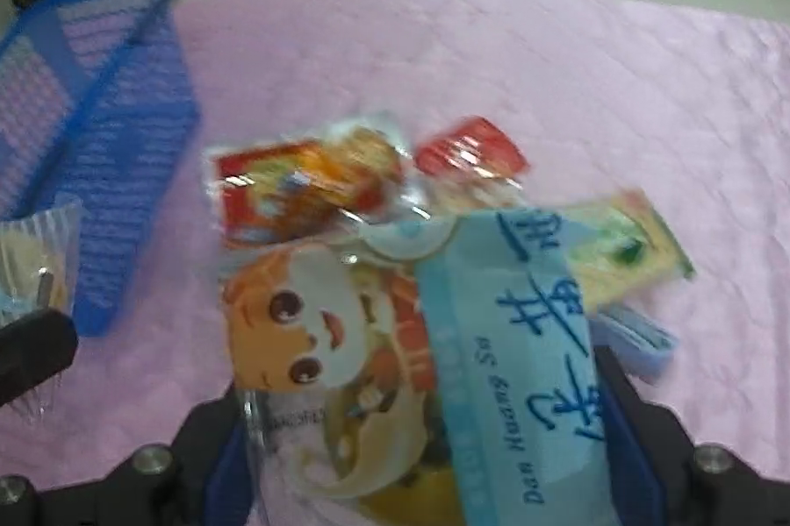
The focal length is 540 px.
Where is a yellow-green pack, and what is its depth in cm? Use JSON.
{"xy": [630, 250], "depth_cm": 28.6}
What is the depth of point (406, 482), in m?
0.090
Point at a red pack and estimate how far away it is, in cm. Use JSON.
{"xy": [288, 188], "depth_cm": 31.5}
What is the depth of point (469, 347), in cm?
9.9
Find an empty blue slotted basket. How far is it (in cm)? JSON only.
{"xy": [131, 162], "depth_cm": 32.1}
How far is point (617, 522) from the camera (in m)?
0.087
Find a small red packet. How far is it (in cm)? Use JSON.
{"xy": [473, 148], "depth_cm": 36.7}
